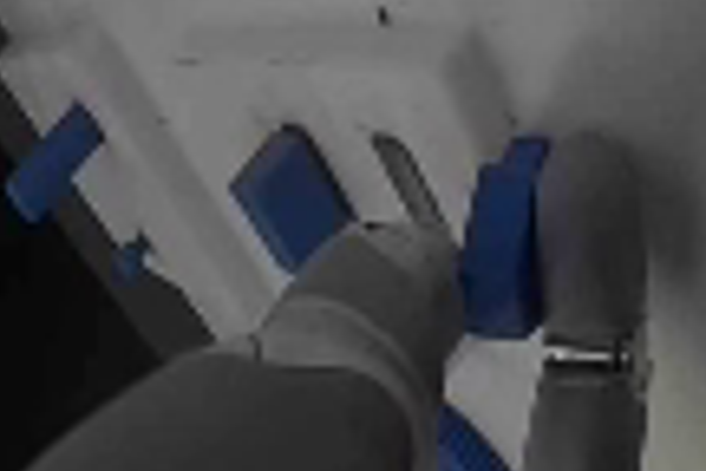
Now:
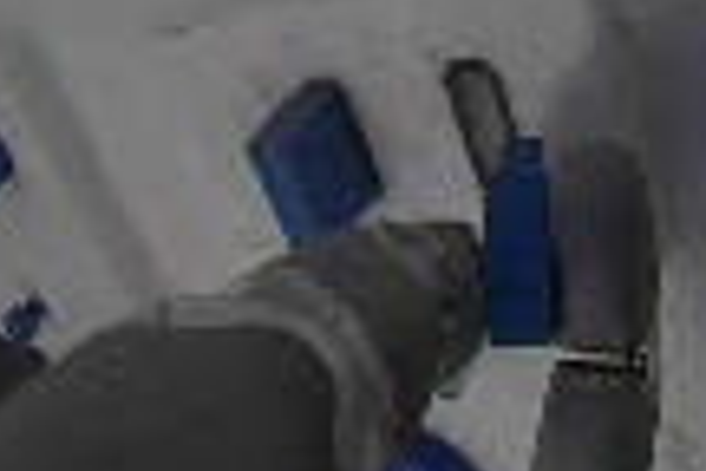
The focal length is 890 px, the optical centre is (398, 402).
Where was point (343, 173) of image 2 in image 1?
[318, 207]
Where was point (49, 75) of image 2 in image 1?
[124, 61]
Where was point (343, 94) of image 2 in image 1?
[308, 139]
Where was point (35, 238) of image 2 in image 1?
[132, 191]
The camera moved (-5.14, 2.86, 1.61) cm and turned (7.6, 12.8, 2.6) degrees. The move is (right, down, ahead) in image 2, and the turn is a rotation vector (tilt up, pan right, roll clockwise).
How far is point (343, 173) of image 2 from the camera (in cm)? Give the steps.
Same point in image 1: (318, 207)
Lens distortion: too large to triangulate
Depth ≈ 17.1 cm
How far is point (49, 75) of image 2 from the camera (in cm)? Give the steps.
Same point in image 1: (124, 61)
Lens distortion: too large to triangulate
Depth ≈ 24.4 cm
